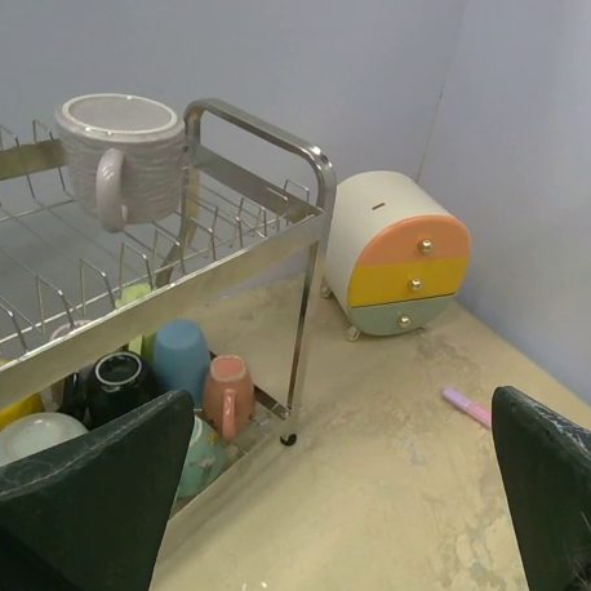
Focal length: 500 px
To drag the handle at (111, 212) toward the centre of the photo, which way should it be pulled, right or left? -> right
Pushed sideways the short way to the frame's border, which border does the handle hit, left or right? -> left
